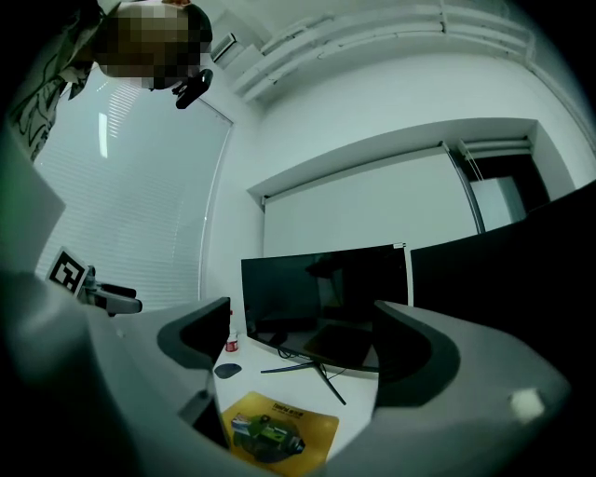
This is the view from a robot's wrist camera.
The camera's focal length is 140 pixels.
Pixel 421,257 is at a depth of 211 mm.
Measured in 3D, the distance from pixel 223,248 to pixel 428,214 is 1106 mm.
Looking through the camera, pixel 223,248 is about 795 mm away.
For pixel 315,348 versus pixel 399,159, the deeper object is pixel 399,159.
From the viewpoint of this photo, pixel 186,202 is 655 mm away.
